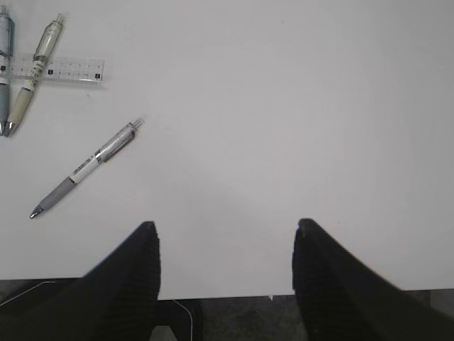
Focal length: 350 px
How far past the fingertips, in the pointing direction, is the grey pen at pixel column 7, row 25?
[A] 0.95 m
[B] 0.18 m
[C] 0.32 m
[D] 0.55 m
C
Report fingertip-to-ruler at pixel column 62, row 70 range.
[A] 0.14 m
[B] 0.22 m
[C] 0.54 m
[D] 0.34 m
D
Based on the wrist camera, what up or down move of the end effector aligns it with the grey pen at pixel column 7, row 25?
[A] up by 0.05 m
[B] down by 0.05 m
A
How far to the side of the end effector does the grey pen at pixel column 7, row 25 lie?
[A] left by 0.23 m
[B] right by 0.23 m
A
